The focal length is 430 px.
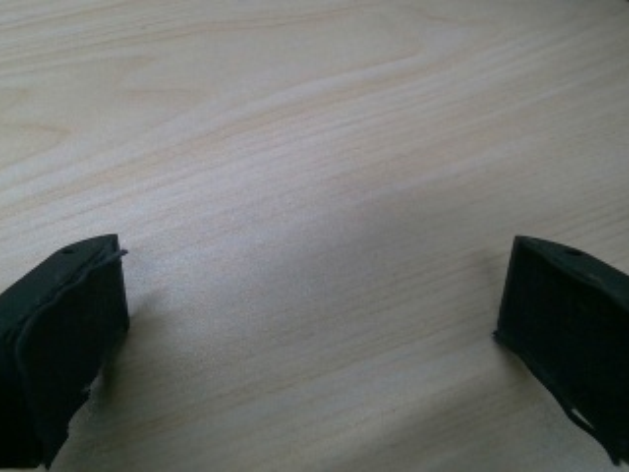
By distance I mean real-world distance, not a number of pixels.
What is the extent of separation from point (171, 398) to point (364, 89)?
10.8 centimetres

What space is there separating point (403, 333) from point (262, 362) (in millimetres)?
35

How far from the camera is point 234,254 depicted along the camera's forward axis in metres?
0.111

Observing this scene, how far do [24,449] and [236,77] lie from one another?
117 millimetres

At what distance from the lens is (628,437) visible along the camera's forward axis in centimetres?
6.7

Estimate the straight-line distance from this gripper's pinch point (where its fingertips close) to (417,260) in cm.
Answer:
2.7

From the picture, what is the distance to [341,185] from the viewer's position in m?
0.123

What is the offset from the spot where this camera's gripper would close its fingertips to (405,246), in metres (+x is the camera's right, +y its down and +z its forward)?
(0.025, -0.005, 0.002)

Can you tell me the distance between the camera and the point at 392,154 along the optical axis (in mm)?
130

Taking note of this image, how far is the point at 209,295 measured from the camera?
106 mm

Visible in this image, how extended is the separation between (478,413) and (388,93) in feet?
0.317

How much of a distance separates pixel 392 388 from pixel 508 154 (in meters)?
0.079

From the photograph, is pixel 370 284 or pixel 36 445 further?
pixel 370 284

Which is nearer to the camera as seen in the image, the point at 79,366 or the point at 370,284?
the point at 79,366

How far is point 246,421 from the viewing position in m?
0.094

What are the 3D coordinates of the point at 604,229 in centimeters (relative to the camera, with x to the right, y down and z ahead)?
(7.9, -0.2, 12.3)

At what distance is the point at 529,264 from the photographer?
8.5 centimetres

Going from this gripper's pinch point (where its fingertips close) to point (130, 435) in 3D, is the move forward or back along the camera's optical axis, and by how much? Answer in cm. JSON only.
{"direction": "back", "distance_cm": 2.3}

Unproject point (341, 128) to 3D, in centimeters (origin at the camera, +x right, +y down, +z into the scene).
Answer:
(0.8, -3.3, 13.2)

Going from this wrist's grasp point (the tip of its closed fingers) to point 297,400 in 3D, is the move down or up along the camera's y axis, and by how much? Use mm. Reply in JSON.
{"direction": "down", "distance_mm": 30}

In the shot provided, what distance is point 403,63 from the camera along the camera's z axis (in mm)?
147

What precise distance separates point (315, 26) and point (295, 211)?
76 millimetres

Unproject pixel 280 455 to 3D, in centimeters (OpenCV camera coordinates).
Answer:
(-0.8, 4.8, 9.2)

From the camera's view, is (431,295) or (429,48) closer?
(431,295)

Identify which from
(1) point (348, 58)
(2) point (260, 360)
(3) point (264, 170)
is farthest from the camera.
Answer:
(1) point (348, 58)

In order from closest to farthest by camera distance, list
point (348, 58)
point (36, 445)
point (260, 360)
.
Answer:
1. point (36, 445)
2. point (260, 360)
3. point (348, 58)

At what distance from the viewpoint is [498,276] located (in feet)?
0.378
